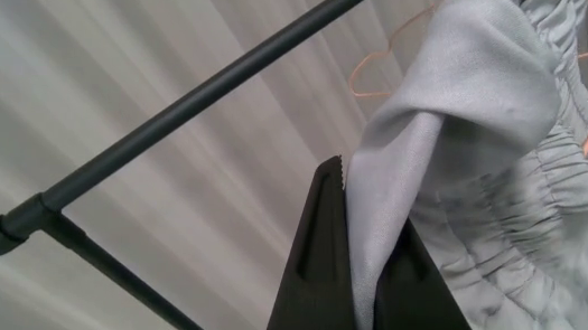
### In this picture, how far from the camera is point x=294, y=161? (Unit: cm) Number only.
116.8

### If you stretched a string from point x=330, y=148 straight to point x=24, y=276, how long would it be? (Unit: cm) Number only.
94.5

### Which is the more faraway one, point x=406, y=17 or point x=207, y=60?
point x=406, y=17

